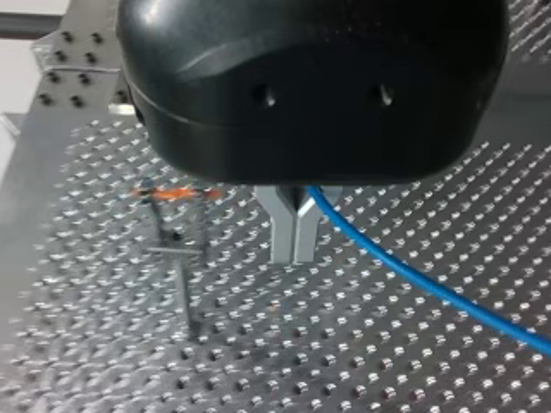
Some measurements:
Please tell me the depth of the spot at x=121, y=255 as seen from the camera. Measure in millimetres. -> 405
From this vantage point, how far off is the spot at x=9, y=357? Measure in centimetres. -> 35.2
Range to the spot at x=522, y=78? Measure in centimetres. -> 54.8
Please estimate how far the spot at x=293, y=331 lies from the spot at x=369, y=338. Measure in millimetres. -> 55
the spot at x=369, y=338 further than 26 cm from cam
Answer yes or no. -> yes
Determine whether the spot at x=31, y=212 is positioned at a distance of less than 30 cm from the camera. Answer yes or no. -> no
